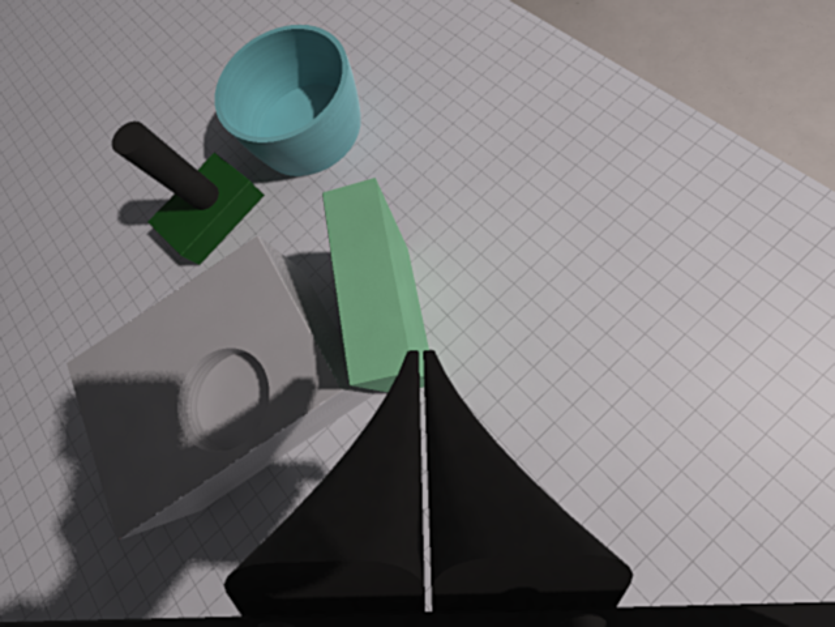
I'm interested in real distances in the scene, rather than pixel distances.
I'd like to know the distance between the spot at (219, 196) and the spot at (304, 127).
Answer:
3.3 inches.
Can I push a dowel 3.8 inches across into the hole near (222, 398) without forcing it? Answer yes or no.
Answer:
No.
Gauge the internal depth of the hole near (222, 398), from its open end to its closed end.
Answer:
0.6 inches.
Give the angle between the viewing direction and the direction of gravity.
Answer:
18 degrees.
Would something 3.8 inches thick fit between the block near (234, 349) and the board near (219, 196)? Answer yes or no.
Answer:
No.
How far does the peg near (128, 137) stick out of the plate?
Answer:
2.4 inches.
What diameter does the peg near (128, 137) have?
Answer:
0.9 inches.
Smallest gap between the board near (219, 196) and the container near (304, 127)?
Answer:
0.7 inches.
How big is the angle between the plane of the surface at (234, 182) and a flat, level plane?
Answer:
0 degrees.
